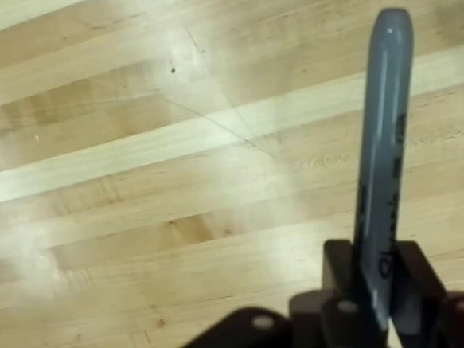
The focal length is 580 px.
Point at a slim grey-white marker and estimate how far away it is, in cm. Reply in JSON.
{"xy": [386, 115], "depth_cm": 14.5}
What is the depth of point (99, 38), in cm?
42.0
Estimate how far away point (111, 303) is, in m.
0.540
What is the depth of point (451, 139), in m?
0.414
